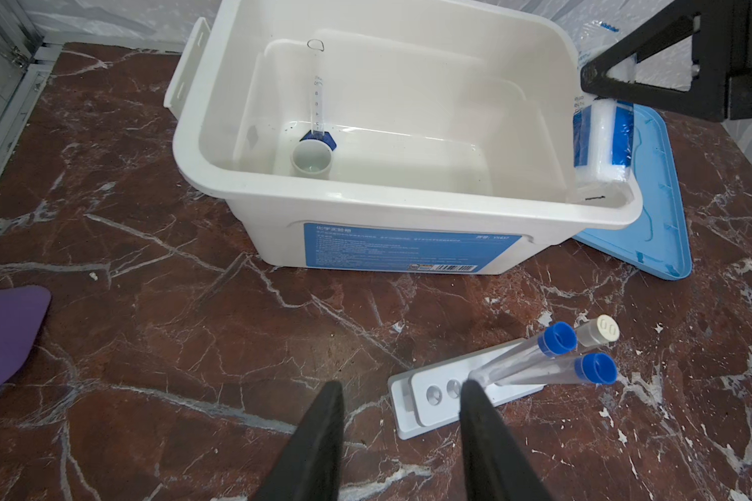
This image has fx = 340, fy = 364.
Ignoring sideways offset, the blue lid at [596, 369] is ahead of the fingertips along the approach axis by 0.077 meters.
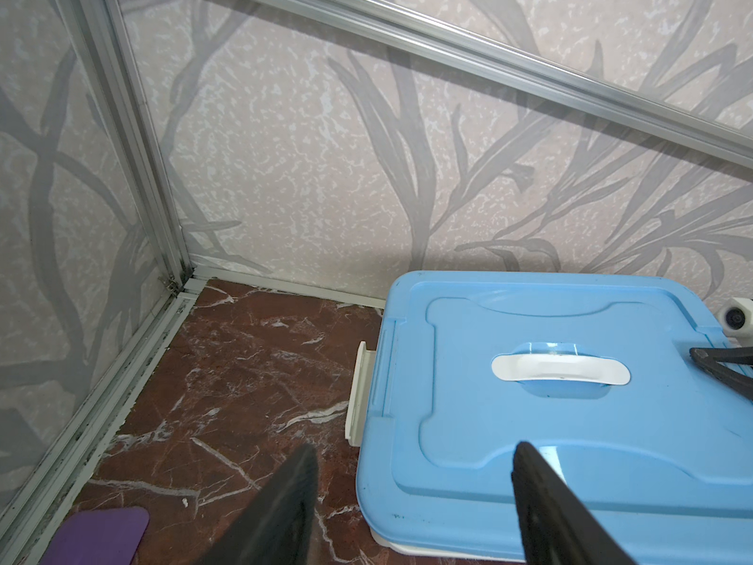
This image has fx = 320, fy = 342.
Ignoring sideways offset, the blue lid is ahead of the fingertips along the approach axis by 0.088 meters.
